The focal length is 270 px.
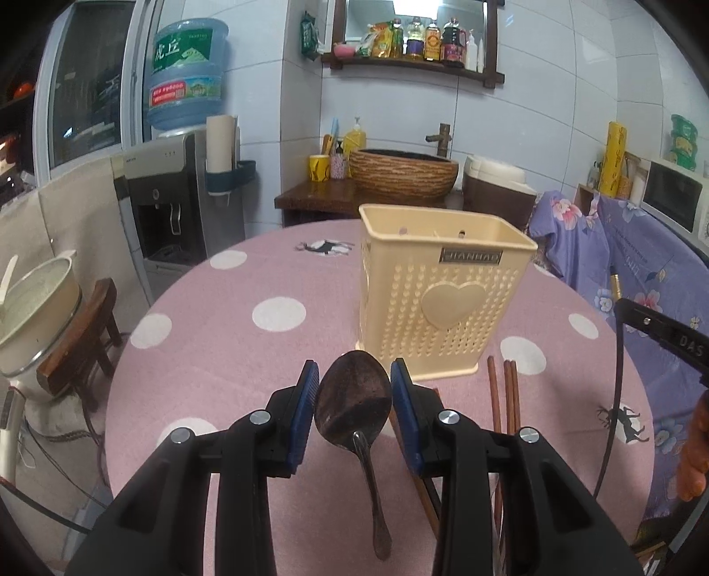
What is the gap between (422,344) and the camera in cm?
23.6

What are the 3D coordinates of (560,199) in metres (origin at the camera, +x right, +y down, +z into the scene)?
(0.698, -0.333, 0.682)

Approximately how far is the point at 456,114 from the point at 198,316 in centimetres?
118.9

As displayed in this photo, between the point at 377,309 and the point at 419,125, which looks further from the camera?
the point at 419,125

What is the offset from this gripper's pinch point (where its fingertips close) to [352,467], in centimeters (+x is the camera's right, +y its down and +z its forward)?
(-0.2, 10.1, 5.6)

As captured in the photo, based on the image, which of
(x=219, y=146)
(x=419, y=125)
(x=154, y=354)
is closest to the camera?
(x=154, y=354)

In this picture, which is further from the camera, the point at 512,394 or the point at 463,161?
the point at 463,161

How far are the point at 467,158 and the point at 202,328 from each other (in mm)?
836

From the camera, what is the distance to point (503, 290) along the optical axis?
205 mm

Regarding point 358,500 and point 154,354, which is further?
point 154,354

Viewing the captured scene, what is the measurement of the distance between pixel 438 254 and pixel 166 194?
80.5 cm

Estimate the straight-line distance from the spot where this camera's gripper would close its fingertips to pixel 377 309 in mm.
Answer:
81

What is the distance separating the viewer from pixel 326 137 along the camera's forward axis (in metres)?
1.028

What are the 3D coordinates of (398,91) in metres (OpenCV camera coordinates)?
(0.185, -0.873, 0.904)

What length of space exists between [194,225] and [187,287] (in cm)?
41.6

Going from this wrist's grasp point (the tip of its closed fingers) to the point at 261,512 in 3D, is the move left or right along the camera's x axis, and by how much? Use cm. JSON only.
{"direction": "left", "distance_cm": 2.1}

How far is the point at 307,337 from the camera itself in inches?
12.10

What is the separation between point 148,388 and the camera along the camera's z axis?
0.217m

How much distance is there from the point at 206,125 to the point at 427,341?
2.501 feet

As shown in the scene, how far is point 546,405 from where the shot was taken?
0.748 ft

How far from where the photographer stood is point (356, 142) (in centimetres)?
100.8

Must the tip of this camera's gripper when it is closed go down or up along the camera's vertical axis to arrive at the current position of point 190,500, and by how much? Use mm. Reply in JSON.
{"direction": "down", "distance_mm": 17}

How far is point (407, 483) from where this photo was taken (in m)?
0.174

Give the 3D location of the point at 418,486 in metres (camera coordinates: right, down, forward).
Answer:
(0.050, 0.148, 0.170)

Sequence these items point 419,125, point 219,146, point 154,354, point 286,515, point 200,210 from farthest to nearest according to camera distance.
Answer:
1. point 419,125
2. point 200,210
3. point 219,146
4. point 154,354
5. point 286,515

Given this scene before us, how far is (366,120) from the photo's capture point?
1.005 metres

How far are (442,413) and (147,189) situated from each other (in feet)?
3.070
